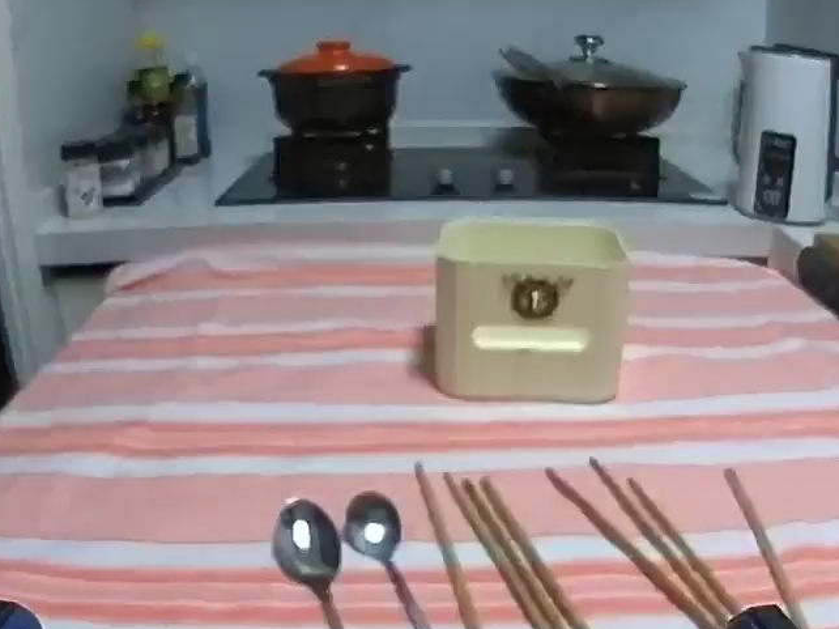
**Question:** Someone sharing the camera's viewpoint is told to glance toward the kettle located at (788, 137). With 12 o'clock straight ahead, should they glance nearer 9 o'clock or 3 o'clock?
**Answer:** 3 o'clock

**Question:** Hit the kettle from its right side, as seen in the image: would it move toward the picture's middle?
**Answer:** yes

